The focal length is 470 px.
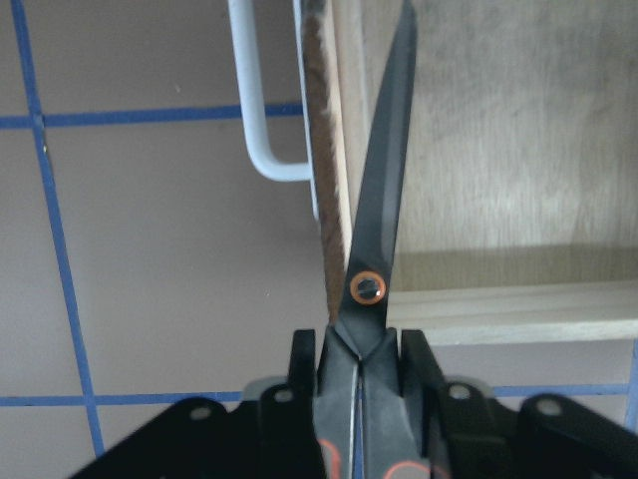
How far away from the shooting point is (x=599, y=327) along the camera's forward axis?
10.68 inches

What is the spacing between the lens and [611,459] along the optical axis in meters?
0.085

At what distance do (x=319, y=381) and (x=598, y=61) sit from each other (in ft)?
0.875

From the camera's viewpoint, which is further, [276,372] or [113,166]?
[276,372]

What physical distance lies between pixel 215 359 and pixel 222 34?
0.875 feet

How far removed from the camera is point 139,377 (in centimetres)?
42.0

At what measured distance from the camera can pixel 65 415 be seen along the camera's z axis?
0.435m

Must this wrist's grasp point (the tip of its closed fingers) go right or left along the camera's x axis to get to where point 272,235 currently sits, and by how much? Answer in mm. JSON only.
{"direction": "left", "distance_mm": 56}

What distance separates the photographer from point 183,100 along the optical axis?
358 millimetres

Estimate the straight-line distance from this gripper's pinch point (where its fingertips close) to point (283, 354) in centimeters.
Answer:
25.9

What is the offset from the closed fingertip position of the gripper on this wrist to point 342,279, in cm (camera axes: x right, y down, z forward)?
(-0.4, -2.0, 5.3)

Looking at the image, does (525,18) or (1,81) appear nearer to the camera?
(525,18)

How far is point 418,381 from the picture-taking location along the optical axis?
123 mm

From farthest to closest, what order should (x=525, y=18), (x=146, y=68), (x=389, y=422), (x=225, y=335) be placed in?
(x=225, y=335) > (x=146, y=68) > (x=525, y=18) > (x=389, y=422)

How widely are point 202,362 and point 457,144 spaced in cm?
28.1

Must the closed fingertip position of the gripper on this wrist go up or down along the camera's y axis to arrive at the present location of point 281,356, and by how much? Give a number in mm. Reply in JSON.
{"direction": "down", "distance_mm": 65}

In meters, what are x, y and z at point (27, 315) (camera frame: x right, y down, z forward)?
(-0.265, 0.069, 0.412)

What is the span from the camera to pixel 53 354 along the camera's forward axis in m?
0.420

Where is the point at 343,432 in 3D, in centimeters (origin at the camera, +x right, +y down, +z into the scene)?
(0.5, 5.6, 13.6)

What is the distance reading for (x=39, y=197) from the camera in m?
0.383

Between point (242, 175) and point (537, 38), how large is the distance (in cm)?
22.5

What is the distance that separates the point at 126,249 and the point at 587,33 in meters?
0.369

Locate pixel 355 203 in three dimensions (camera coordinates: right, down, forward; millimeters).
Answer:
(13, -16, 219)

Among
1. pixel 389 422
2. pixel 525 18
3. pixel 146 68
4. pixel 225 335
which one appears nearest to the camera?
pixel 389 422

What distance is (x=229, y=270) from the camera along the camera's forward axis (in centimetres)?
38.9

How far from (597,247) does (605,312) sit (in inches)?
2.00

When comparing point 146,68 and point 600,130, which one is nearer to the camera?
point 600,130
